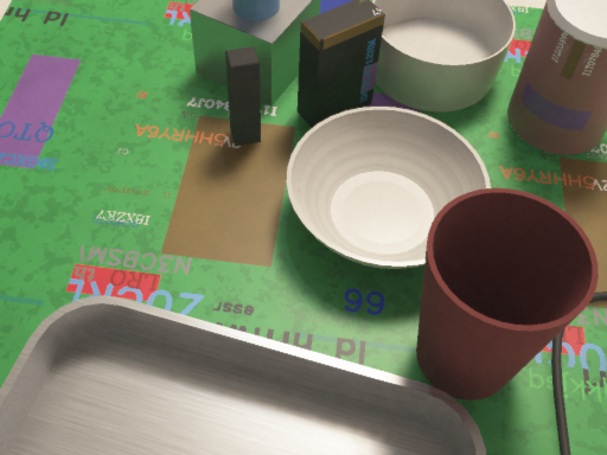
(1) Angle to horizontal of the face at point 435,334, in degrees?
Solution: 83
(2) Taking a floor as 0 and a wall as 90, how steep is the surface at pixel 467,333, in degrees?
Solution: 84
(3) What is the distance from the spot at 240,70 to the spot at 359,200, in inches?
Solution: 5
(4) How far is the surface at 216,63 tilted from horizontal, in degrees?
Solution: 90
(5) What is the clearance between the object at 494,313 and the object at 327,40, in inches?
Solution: 6
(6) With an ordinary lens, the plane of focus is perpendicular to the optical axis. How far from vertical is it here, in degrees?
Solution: 54
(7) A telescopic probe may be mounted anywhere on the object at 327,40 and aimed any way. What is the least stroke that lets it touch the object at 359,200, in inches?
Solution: 1
